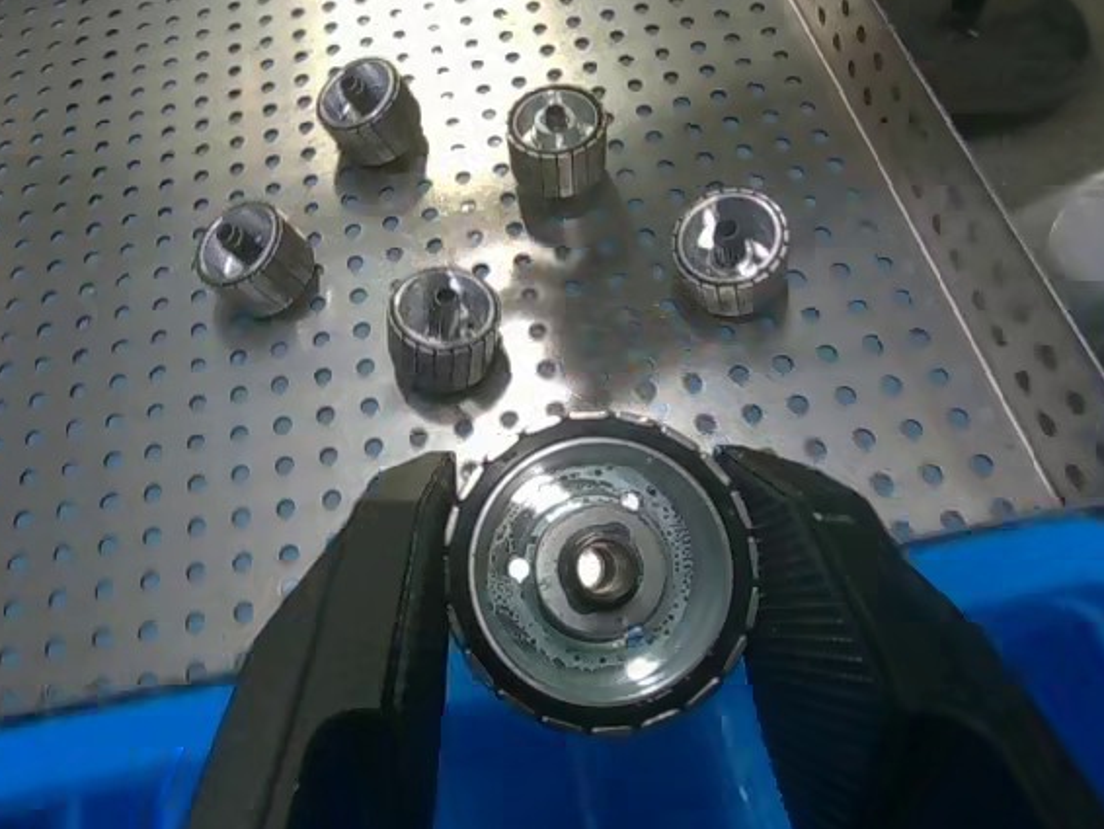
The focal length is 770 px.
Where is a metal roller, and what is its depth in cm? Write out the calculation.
Position in the image: (556, 121)
Edges: (556, 86), (556, 197)
Size in the image = 197 − 86 = 111 px
Real size ≈ 4.0 cm
Depth = focal length × real size / size in the image = 770 × 4.0 / 111 = 27.7 cm
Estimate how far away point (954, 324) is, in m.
0.244
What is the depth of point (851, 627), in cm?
6.8
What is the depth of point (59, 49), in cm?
36.6
